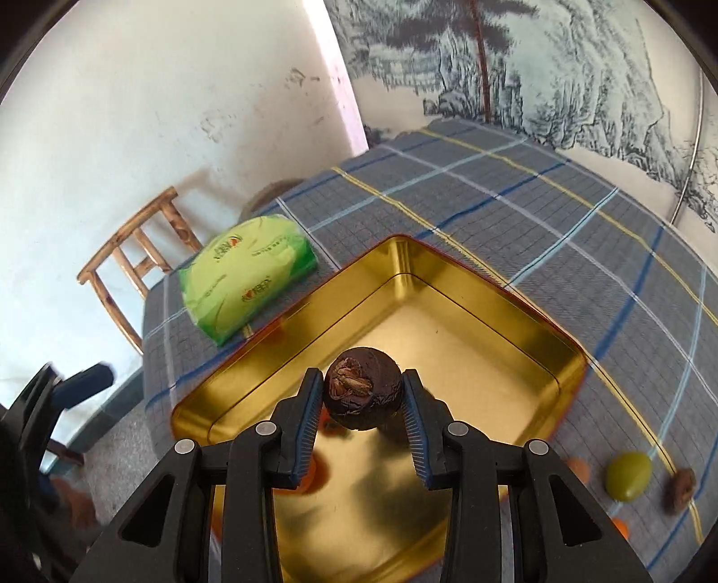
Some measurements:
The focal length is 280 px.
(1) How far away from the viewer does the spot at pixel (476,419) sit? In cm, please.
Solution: 16.3 centimeters
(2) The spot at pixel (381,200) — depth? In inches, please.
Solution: 13.3 inches
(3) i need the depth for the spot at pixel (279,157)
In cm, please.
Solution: 83.9 centimeters
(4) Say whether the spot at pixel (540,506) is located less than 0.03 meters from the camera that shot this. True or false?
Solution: false
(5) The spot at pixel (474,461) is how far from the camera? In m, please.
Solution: 0.061 meters
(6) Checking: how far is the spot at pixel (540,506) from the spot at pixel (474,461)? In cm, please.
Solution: 2.4 centimeters
